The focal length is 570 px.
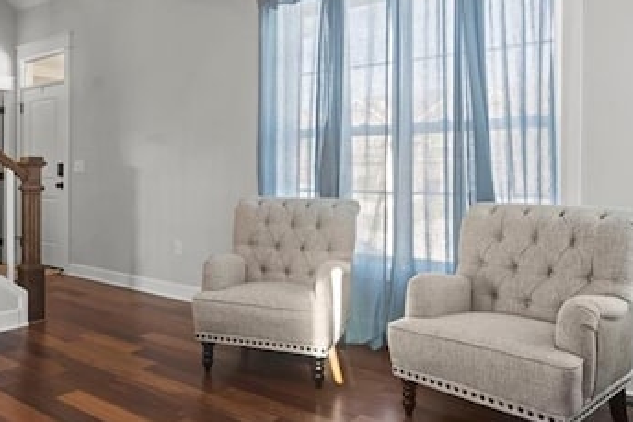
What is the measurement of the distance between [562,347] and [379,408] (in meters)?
0.83

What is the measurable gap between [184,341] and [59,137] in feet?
10.0

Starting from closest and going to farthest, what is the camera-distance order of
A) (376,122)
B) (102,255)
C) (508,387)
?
(508,387)
(376,122)
(102,255)

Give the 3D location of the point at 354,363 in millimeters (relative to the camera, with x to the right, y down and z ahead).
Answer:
(185, 825, 3249)

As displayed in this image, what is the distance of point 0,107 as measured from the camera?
579 cm

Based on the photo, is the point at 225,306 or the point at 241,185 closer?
the point at 225,306

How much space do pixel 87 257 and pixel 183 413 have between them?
3.25 m

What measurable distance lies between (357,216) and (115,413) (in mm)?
1719

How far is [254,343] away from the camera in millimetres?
2887

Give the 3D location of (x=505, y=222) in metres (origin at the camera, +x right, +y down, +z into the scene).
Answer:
(0.85, 0.04, 2.81)

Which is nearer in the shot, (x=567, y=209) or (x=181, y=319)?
(x=567, y=209)

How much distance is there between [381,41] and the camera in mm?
3409

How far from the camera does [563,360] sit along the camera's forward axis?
2.12m

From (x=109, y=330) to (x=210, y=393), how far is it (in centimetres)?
122

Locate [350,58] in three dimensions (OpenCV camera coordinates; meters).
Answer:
(0.20, -0.94, 3.52)

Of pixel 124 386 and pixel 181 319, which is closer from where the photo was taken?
pixel 124 386

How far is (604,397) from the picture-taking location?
2.36 metres

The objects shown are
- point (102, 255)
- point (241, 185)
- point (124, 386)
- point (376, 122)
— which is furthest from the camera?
point (102, 255)

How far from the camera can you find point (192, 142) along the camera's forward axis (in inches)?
173

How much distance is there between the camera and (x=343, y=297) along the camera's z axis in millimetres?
3110

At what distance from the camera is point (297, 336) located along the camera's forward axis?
282 centimetres

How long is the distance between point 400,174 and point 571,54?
3.39 ft

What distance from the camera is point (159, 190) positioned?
15.2ft
